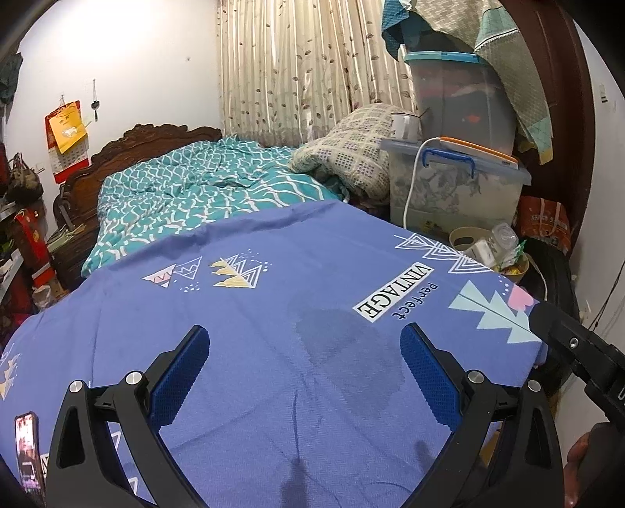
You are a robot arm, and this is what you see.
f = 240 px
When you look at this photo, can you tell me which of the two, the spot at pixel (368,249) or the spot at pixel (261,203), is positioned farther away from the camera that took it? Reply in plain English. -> The spot at pixel (261,203) is the farther one.
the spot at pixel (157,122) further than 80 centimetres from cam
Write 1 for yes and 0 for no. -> 1
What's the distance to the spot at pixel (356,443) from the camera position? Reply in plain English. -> It's roughly 16.3 centimetres from the lens.
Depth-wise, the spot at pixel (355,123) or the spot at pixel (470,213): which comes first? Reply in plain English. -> It's the spot at pixel (470,213).
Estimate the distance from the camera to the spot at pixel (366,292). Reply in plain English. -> The depth is 34.1 centimetres.
